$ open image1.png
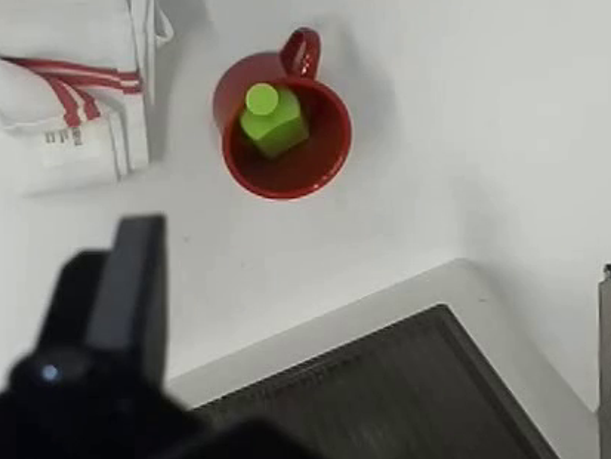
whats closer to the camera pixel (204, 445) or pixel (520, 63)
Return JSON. {"result": "pixel (204, 445)"}
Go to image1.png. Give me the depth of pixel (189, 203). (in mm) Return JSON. {"result_mm": 886}
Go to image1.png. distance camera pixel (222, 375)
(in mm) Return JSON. {"result_mm": 950}
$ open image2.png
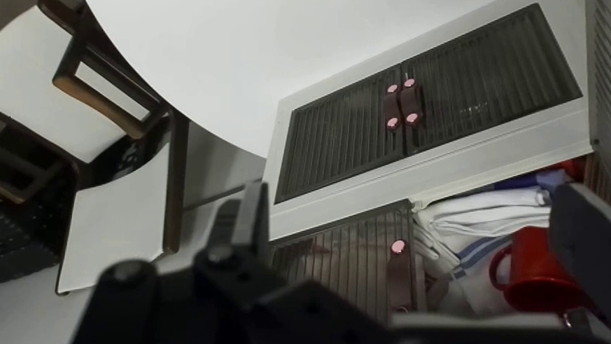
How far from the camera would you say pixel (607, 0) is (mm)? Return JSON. {"result_mm": 359}
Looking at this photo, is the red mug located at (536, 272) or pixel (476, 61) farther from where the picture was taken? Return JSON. {"result": "pixel (476, 61)"}
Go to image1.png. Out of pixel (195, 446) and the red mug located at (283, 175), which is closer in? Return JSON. {"result": "pixel (195, 446)"}
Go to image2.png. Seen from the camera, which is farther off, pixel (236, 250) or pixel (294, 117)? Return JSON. {"result": "pixel (294, 117)"}
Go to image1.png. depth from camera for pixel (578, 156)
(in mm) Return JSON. {"result_mm": 907}
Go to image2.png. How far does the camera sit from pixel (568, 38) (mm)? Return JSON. {"result_mm": 628}
